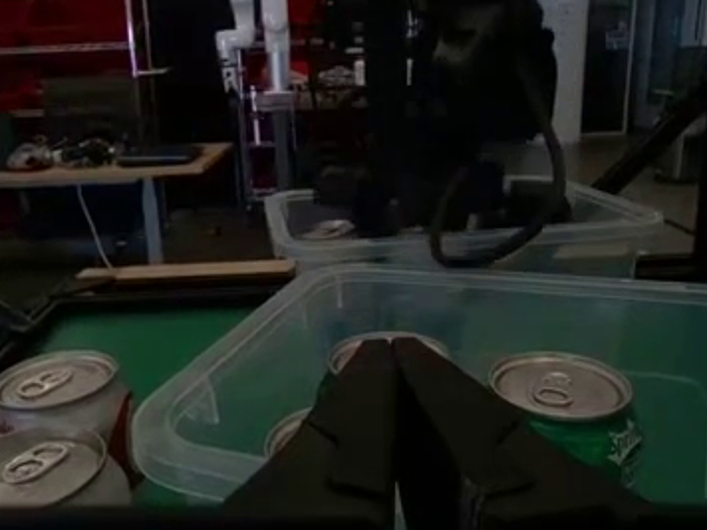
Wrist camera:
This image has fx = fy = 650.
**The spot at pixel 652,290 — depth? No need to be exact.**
The spot at pixel 652,290 lies at roughly 30 centimeters from the camera.

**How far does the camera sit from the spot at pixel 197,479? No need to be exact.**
The spot at pixel 197,479 has a depth from the camera of 18 centimeters.

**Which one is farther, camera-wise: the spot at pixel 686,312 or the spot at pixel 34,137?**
Of the two, the spot at pixel 686,312 and the spot at pixel 34,137, the farther is the spot at pixel 34,137.

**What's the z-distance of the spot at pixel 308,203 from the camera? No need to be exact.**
The z-distance from the camera to the spot at pixel 308,203 is 51 centimeters.

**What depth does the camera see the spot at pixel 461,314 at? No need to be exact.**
The spot at pixel 461,314 sits 33 centimeters from the camera.

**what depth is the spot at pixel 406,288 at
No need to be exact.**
The estimated depth of the spot at pixel 406,288 from the camera is 33 centimeters.

